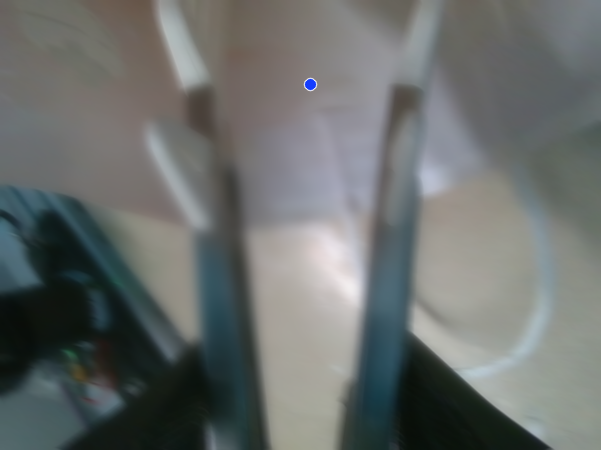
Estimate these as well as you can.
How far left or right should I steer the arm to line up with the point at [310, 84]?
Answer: Right 2 mm
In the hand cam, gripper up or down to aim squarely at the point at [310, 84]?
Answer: Up
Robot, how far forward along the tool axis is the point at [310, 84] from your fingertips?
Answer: 158 mm
